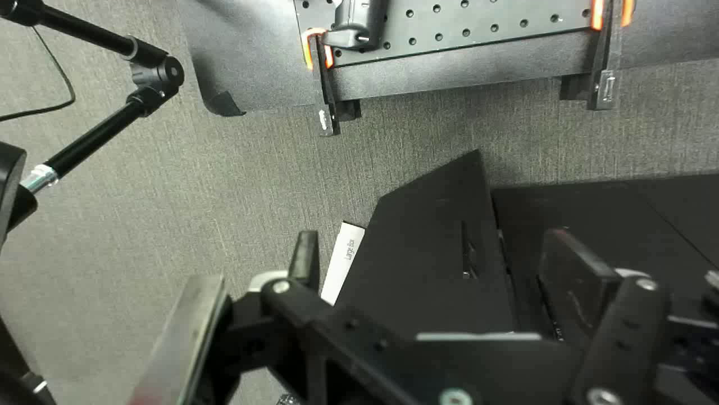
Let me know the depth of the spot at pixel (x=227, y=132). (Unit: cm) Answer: Approximately 134.9 centimetres
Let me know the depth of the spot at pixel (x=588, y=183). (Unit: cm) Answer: Approximately 115.7 centimetres
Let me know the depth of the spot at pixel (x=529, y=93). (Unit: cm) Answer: Approximately 111.5 centimetres
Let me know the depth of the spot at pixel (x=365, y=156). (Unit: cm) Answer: Approximately 128.2 centimetres
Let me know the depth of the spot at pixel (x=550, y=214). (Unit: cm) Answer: Approximately 99.1 centimetres
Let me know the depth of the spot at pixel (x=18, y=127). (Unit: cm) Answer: Approximately 151.9 centimetres
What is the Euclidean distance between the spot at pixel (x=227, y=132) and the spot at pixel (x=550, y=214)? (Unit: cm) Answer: Approximately 99.6 centimetres
